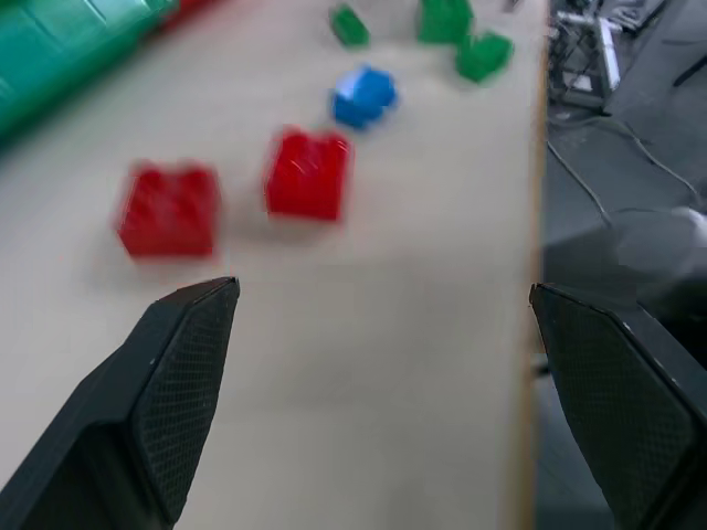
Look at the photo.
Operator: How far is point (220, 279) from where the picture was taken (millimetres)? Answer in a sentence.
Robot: Point (220, 279) appears at a camera distance of 98 millimetres.
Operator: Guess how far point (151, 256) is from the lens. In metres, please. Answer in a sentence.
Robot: The depth of point (151, 256) is 0.164 metres.
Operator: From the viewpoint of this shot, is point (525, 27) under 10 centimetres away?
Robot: No
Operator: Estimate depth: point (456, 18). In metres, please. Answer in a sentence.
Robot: Point (456, 18) sits 0.267 metres from the camera.
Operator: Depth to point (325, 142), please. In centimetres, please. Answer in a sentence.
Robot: From the lens, point (325, 142) is about 18.1 centimetres away.
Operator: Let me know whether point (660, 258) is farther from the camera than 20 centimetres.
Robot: Yes
